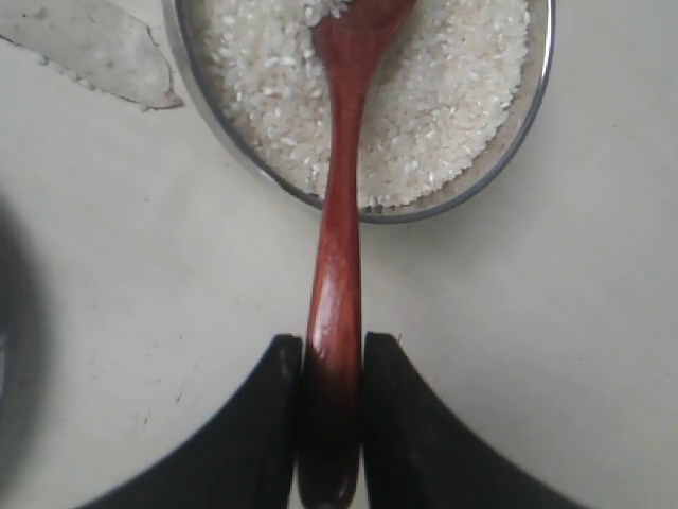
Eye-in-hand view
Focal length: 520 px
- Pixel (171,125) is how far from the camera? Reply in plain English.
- About 20.1 cm.
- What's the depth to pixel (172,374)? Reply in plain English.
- It's about 21.1 cm away.
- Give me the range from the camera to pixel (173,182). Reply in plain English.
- Pixel (173,182) sits about 20.4 cm away.
